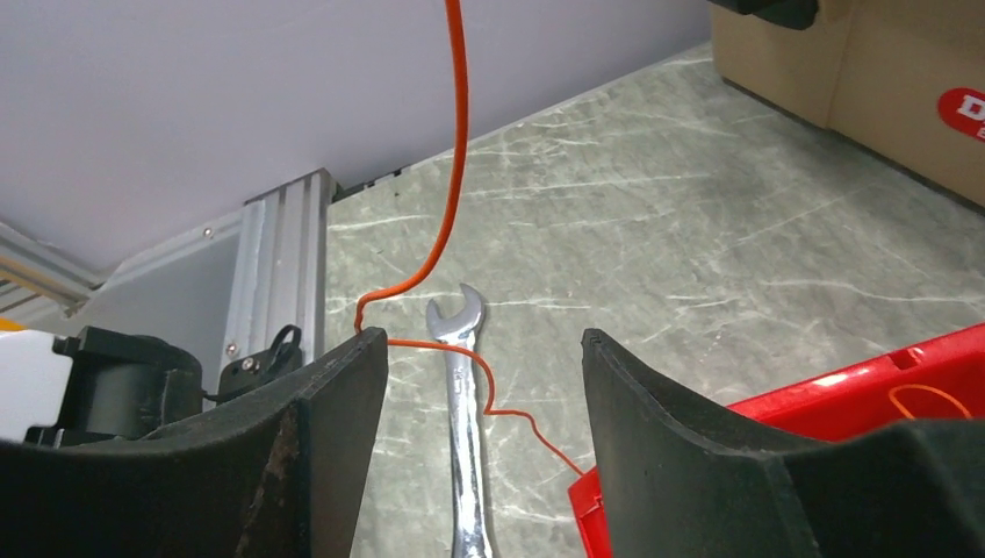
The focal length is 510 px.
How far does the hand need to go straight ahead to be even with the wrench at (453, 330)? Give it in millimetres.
116 mm
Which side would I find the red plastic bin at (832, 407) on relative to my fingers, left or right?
Right
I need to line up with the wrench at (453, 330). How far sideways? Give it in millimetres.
28 mm to the left
